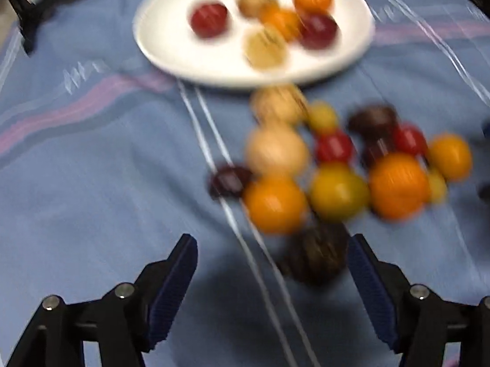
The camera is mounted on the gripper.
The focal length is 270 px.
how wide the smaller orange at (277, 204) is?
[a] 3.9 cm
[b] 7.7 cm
[a]
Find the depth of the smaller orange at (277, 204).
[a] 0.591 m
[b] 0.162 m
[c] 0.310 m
[b]
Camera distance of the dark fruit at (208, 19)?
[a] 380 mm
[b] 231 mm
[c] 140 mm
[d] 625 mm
[b]
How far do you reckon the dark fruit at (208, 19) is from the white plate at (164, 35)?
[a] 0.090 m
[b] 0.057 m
[b]
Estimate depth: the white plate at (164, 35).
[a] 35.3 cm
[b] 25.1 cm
[b]
